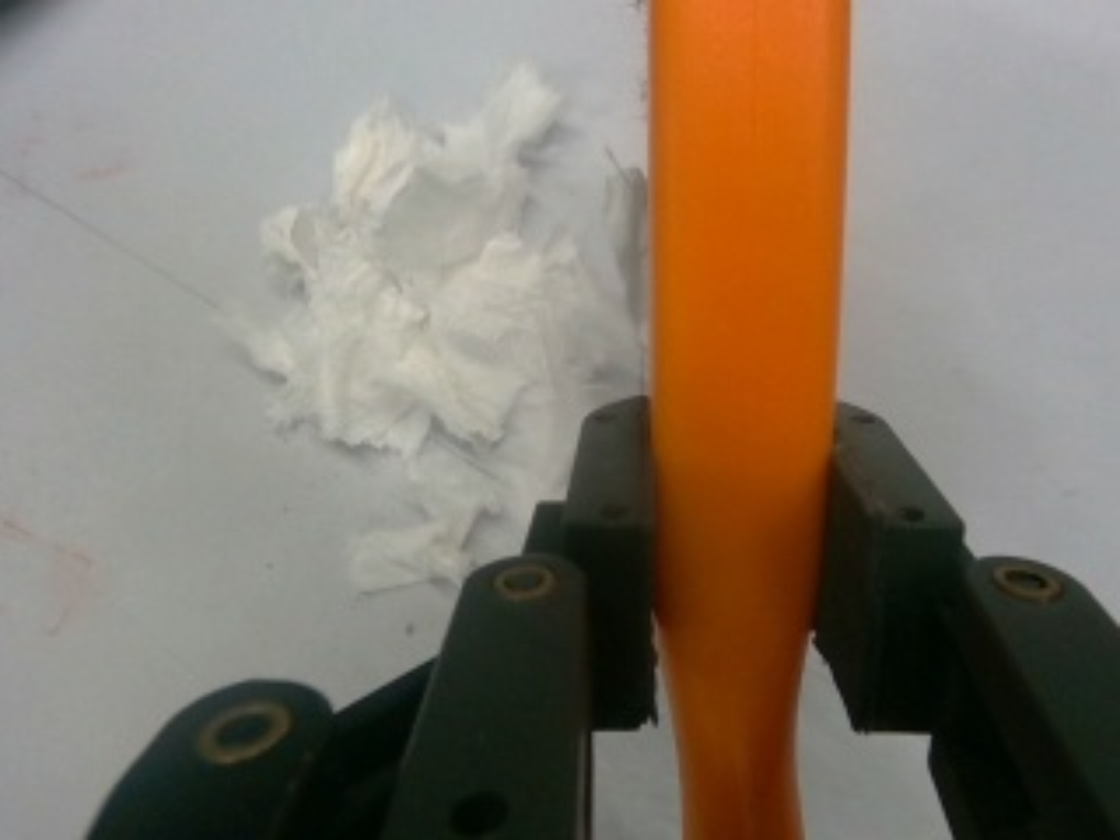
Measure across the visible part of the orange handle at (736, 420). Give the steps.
Physical span ≈ 2.0 cm
Edge pixels: (656, 420), (831, 420)
Span in pixels = 831 - 656 = 175 px
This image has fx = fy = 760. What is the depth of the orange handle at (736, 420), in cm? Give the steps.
Distance from the camera = focal length · physical span / span in pixels = 760 · 2.0 / 175 = 8.7 cm
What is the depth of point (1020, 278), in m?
0.20
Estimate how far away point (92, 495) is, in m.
0.24
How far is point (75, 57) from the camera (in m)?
0.29
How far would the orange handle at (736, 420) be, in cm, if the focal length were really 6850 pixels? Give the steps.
Distance from the camera = focal length · physical span / span in pixels = 6850 · 2.0 / 175 = 78.3 cm
